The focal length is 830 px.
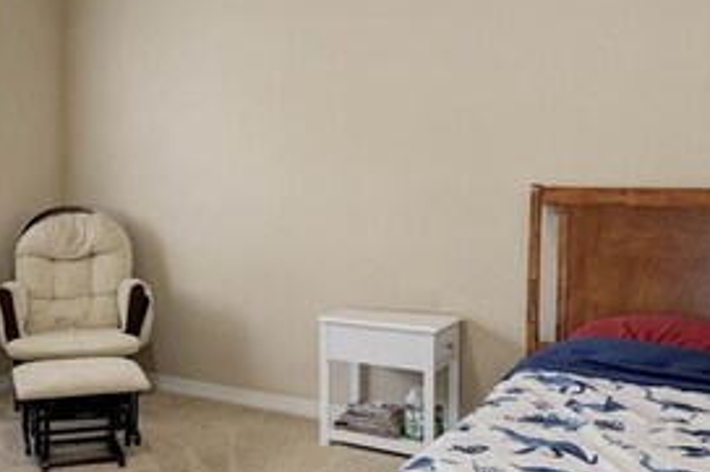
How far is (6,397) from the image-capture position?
439 centimetres

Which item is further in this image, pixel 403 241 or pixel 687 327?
pixel 403 241

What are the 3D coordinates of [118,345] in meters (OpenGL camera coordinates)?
(-1.14, -0.53, -3.90)

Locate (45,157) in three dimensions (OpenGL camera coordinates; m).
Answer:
(-1.87, 0.47, -4.77)

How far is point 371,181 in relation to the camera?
418cm

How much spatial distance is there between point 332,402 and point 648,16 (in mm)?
2233

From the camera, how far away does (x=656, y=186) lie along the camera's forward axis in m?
3.69

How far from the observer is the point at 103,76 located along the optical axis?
4.78 metres

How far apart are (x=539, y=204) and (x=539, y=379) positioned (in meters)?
0.92

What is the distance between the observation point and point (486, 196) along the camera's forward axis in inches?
156

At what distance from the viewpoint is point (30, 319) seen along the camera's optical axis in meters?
4.19

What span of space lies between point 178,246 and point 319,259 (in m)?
0.88

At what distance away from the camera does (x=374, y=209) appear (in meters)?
4.19

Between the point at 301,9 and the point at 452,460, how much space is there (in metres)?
2.74

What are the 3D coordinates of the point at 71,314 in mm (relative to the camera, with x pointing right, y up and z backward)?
(-1524, -428, -4296)

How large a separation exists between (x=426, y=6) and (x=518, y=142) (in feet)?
2.54

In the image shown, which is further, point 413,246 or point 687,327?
point 413,246

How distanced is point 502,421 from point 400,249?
5.38 ft

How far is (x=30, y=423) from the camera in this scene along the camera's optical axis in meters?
3.51

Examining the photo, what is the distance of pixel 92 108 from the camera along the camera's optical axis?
15.8ft
